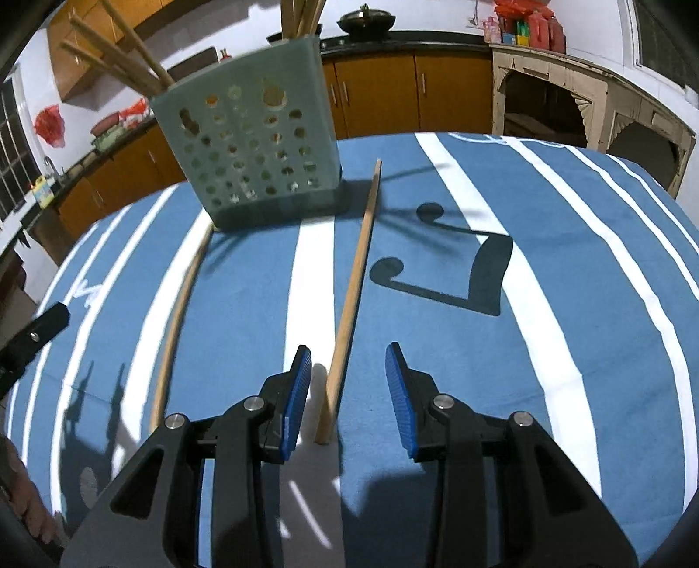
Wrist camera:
Input: depth from camera for the pale green perforated utensil holder near (254, 153)
(Unit: mm) Tell me briefly.
Output: About 178 mm from the camera.
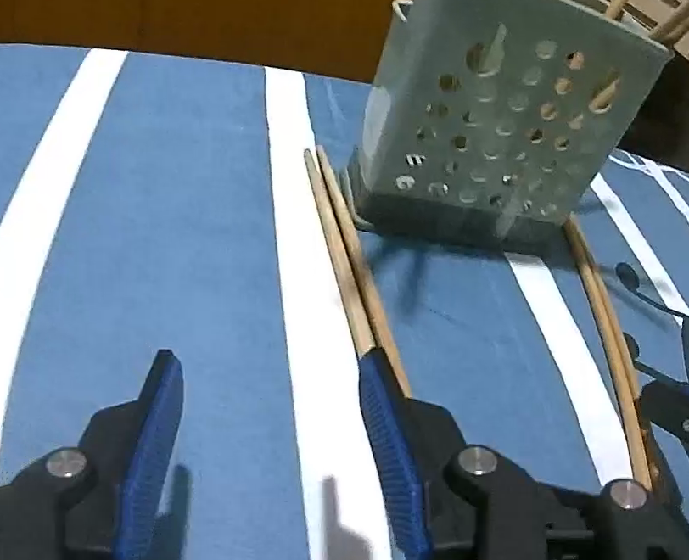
Input: depth from camera for point (191, 444)
(Unit: mm) Tell me briefly.
Output: About 168 mm from the camera.
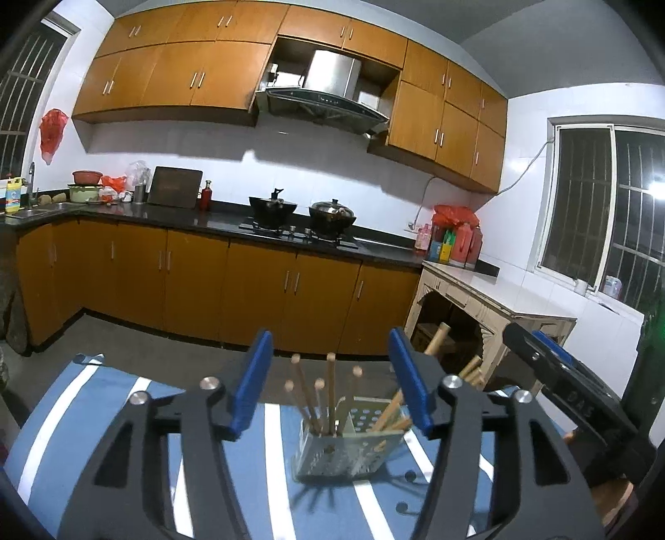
Input: depth from camera for the perforated grey metal utensil holder near (345, 451)
(Unit: mm) Tell me briefly.
Output: About 266 mm from the camera.
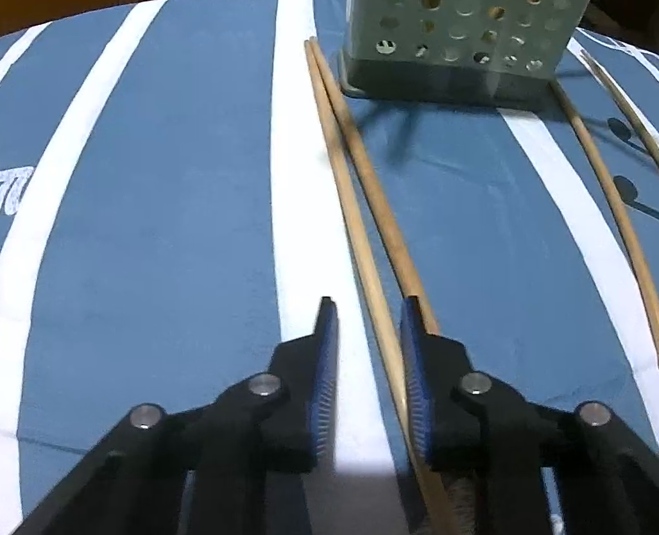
Input: depth from camera for the tablecloth near (147, 179)
(Unit: mm) Tell me briefly.
Output: About 164 mm from the camera.
